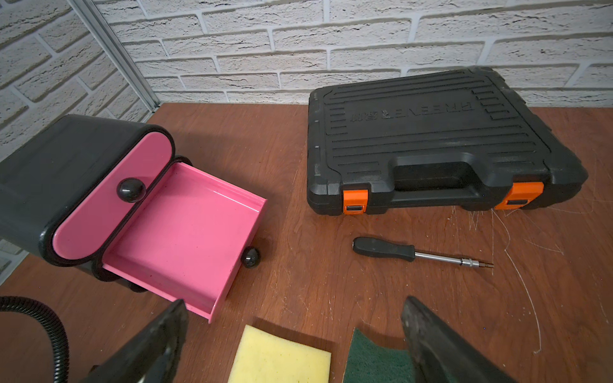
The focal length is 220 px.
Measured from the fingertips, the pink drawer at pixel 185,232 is 29 cm away.
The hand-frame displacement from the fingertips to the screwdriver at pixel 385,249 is 13 cm to the right, 13 cm down and 18 cm forward.
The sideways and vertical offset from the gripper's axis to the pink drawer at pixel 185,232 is 17 cm to the left and 12 cm down.
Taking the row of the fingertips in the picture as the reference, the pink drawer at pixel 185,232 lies above it.
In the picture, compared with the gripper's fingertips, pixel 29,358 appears lower.
